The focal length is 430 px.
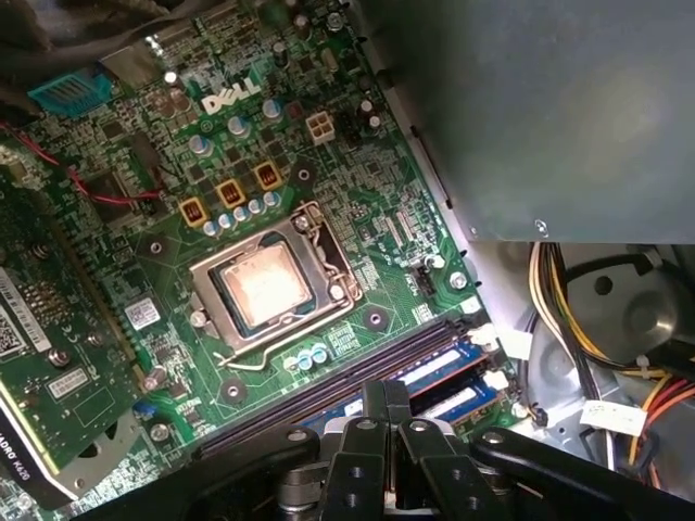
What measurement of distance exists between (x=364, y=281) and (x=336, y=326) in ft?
0.081

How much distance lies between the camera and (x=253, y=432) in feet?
0.635

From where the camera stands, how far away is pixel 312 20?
0.633 feet

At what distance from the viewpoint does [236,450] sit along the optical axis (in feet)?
0.329

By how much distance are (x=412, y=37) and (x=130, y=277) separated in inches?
6.21

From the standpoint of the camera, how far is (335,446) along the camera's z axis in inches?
4.48

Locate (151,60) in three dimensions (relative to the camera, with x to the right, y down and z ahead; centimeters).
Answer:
(-8.7, -9.0, 18.7)

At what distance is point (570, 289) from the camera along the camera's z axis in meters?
0.220

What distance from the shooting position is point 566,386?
0.738ft

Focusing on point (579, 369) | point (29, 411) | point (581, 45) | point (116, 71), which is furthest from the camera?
point (579, 369)

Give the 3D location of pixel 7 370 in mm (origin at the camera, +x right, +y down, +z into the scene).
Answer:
(-102, 32, 127)

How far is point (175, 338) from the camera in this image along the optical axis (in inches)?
7.77

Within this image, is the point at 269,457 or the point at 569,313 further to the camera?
the point at 569,313

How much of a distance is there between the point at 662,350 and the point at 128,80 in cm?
28.3

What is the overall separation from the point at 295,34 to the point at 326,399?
0.168 metres

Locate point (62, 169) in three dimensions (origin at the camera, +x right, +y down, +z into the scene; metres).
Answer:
(-0.127, -0.042, 0.189)

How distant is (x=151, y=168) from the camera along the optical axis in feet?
0.623

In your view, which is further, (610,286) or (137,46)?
(610,286)

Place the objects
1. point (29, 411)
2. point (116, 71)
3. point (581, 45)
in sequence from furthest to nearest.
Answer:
1. point (116, 71)
2. point (29, 411)
3. point (581, 45)

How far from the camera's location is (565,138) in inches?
4.23

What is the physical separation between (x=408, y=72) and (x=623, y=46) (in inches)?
4.59

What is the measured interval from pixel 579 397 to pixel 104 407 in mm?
223
